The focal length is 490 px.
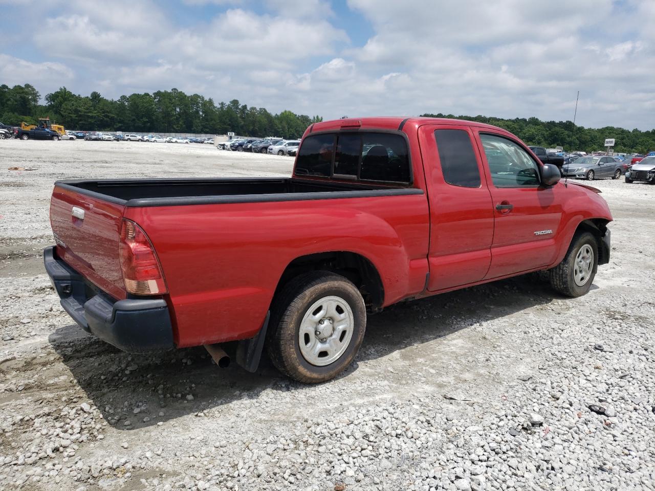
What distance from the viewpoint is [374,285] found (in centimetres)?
390

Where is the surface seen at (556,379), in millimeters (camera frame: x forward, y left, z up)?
(3867, -1797, -1050)

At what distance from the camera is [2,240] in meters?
7.88

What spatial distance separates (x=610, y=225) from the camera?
12086mm

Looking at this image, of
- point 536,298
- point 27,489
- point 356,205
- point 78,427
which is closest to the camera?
point 27,489

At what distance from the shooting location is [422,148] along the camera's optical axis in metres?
4.17

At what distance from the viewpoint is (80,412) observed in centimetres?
321

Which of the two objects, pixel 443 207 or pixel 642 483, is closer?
pixel 642 483

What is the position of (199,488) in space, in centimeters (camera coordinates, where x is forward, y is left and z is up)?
(258, 67, -127)

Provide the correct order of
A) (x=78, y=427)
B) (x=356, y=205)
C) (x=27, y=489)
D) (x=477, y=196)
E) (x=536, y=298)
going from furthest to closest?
(x=536, y=298) → (x=477, y=196) → (x=356, y=205) → (x=78, y=427) → (x=27, y=489)

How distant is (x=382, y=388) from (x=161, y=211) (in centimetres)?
204

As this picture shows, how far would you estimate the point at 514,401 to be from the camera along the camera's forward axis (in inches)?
138

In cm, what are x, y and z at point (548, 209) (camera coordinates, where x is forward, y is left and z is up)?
(516, -231, 38)

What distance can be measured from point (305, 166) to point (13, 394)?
131 inches

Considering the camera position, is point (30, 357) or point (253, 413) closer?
point (253, 413)

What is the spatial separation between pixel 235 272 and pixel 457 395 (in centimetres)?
185

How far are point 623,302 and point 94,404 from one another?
5.70 meters

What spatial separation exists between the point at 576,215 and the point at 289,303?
380cm

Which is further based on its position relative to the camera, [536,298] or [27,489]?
[536,298]

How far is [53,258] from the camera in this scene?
4.12 meters

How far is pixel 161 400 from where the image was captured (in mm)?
3428

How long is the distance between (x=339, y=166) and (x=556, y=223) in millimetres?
2439

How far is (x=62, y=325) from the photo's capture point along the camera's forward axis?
4.62 metres
